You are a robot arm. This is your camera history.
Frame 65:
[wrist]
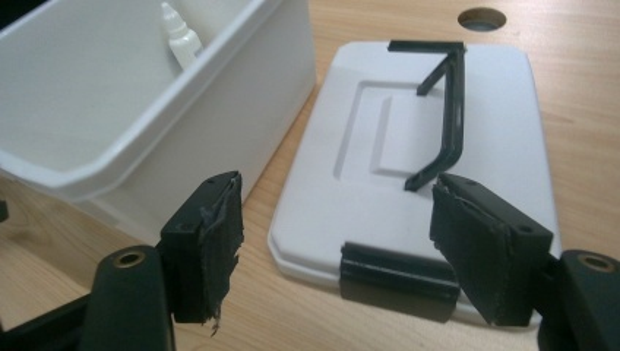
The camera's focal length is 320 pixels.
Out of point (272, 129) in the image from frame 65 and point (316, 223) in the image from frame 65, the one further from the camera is point (272, 129) in the image from frame 65.
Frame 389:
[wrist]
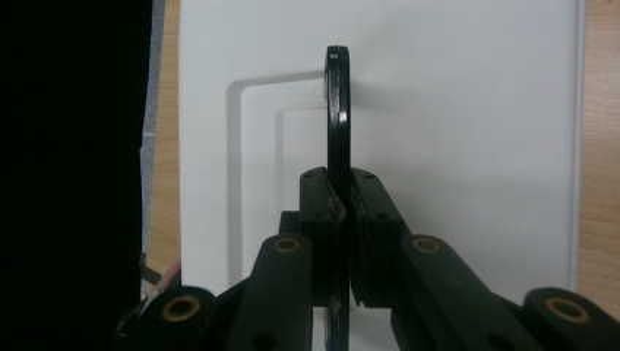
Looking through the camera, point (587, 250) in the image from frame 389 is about 22.9 centimetres away.
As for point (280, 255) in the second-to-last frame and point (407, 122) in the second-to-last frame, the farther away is point (407, 122) in the second-to-last frame.
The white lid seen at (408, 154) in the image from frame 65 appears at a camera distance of 23.4 centimetres.
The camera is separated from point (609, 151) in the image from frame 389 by 22.1 centimetres.
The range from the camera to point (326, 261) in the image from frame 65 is 19.7 centimetres.
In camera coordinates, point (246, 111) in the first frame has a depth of 22.4 centimetres.
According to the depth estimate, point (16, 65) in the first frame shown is 23.0 centimetres from the camera.
